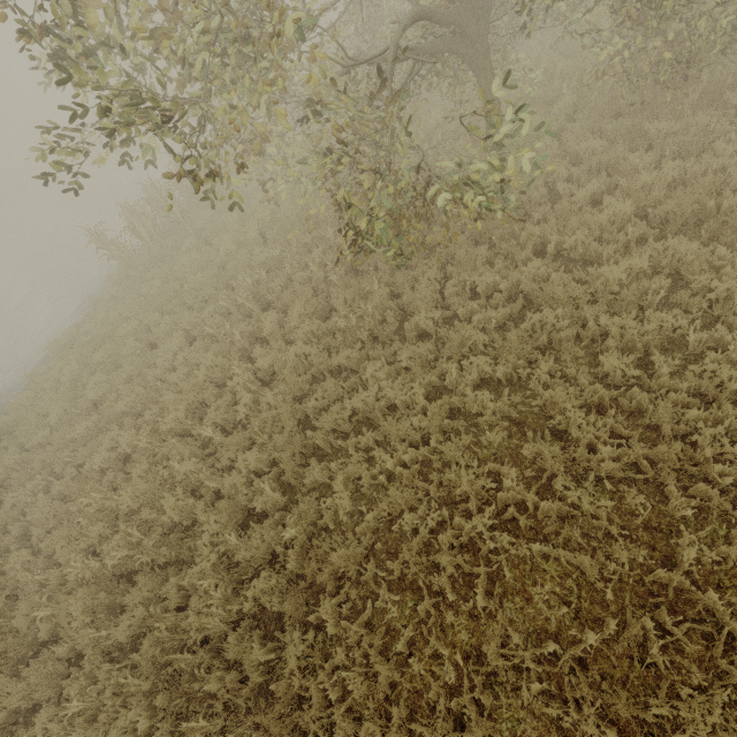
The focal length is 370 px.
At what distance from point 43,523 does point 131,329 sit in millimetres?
5246

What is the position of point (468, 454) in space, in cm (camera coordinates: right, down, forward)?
(136, 117, 503)

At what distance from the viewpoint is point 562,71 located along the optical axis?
32.0 feet

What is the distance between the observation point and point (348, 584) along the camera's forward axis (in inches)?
184

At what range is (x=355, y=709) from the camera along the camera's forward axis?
4.27 meters

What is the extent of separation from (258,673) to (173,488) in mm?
3896

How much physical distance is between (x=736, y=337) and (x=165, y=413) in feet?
30.6

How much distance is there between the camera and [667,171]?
6.29 m

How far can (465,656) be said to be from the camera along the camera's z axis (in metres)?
4.16

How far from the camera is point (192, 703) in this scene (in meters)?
4.48

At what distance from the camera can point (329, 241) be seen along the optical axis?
9609mm

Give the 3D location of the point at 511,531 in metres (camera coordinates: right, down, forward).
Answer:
(1.81, 2.06, 4.66)

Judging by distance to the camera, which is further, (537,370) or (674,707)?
(537,370)

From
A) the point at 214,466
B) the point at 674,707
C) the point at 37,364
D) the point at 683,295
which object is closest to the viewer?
the point at 674,707

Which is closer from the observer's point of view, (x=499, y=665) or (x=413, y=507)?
(x=499, y=665)

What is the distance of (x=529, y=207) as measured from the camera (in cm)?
764

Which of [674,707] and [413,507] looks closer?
[674,707]

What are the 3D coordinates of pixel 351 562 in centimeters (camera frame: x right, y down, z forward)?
(-23, 264, 502)

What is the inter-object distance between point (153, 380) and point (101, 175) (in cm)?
2991

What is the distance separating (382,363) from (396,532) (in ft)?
9.48

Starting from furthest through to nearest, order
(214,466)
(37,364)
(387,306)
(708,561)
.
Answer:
(37,364), (387,306), (214,466), (708,561)

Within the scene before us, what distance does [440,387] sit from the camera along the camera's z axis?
20.5 feet
